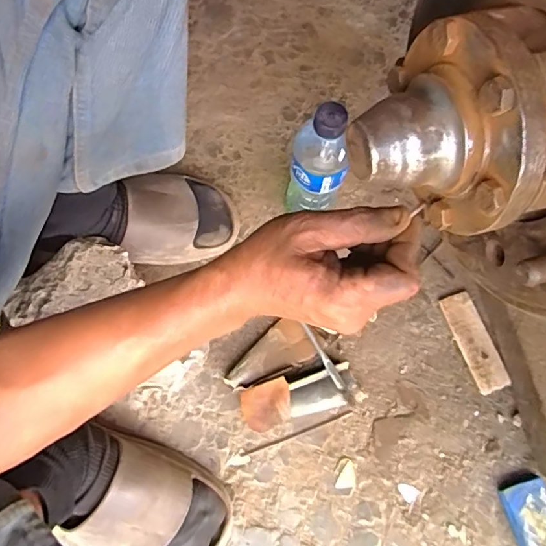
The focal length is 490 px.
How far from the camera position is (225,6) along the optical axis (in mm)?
771

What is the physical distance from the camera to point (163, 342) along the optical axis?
0.322m

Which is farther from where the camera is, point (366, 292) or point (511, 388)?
point (511, 388)

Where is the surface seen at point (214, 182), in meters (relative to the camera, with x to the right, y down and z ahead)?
(-0.085, -0.131, 0.692)

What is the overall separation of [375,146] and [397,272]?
83 mm

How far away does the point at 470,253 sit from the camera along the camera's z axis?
331mm

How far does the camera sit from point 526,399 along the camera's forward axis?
59.1cm

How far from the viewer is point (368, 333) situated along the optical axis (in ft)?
2.121

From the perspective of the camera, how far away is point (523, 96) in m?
0.205

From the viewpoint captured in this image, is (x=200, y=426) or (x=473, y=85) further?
(x=200, y=426)

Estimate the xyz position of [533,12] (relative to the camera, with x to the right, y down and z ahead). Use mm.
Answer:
(125, -125, 228)

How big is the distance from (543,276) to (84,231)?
1.565 feet

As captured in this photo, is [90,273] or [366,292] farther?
[90,273]

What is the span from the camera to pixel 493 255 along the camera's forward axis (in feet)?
1.010

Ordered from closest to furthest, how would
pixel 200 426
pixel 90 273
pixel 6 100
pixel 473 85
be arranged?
pixel 473 85
pixel 6 100
pixel 90 273
pixel 200 426

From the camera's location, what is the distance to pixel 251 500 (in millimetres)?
576

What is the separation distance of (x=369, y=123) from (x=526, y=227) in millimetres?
110

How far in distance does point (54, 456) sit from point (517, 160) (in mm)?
469

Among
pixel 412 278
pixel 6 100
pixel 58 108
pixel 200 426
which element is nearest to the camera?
pixel 412 278

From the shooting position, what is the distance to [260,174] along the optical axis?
697 mm

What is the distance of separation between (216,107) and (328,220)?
0.498 meters

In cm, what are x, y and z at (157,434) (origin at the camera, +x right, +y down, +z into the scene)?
(-13.8, 19.2, 59.2)

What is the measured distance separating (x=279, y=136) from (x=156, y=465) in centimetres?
47.1
